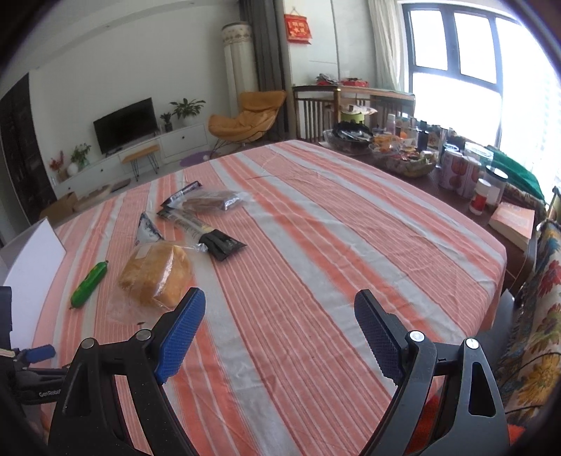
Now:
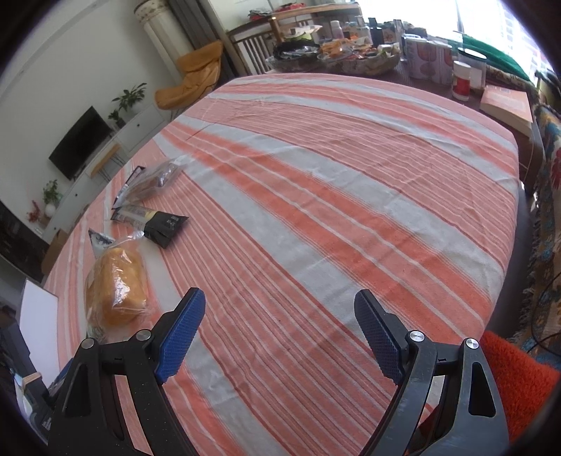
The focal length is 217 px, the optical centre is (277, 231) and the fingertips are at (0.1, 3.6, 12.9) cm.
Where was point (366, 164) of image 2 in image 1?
[389, 251]
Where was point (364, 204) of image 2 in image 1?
[381, 277]
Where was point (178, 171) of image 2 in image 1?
[238, 204]
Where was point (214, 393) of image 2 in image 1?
[239, 380]
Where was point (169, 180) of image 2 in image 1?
[230, 208]
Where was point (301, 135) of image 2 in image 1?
[346, 215]
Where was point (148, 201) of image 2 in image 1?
[202, 216]
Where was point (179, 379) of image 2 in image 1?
[207, 364]
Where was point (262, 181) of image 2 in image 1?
[312, 240]
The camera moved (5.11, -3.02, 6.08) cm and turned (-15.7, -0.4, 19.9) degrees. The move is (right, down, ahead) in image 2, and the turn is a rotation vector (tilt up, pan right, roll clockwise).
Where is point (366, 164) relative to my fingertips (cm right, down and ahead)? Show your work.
In image 1: (389, 251)
Lens distortion: too large to triangulate
Depth by eye ≈ 17.9 cm
Right of the camera ≈ 8.1 cm
Down from the camera ≈ -6.2 cm
From the fingertips = (right, down, depth) - fingertips = (8.1, -6.2, 17.9) - (0.1, 3.6, 12.9) = (8.0, -9.8, 5.0) cm
Between the fingers? no
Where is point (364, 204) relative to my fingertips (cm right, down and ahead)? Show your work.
In image 1: (381, 277)
Lens distortion: too large to triangulate
Depth by eye ≈ 15.9 cm
Right of the camera ≈ 6.8 cm
Down from the camera ≈ -2.1 cm
From the fingertips = (right, down, depth) - fingertips = (6.8, -2.1, 15.9) - (0.1, 3.6, 12.9) = (6.7, -5.7, 3.0) cm
Between the fingers? no
